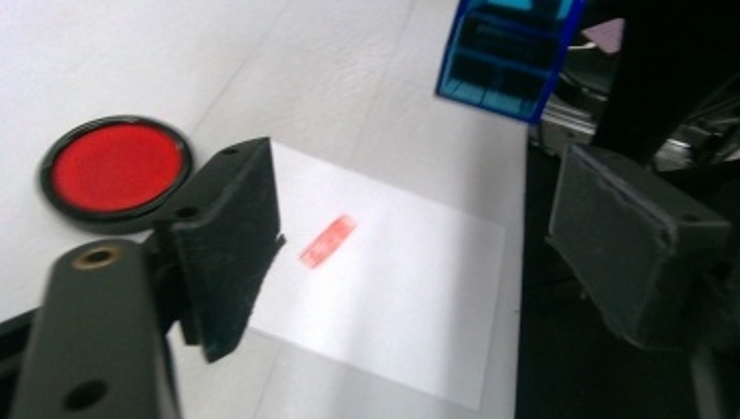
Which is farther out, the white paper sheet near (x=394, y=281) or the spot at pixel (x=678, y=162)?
spot at pixel (x=678, y=162)
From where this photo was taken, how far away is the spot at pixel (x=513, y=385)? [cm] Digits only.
20.1
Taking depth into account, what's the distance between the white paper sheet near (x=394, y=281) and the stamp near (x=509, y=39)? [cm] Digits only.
13.7
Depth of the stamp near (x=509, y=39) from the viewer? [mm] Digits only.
113
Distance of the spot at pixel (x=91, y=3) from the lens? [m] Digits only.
0.307
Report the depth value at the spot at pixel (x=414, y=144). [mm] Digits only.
281
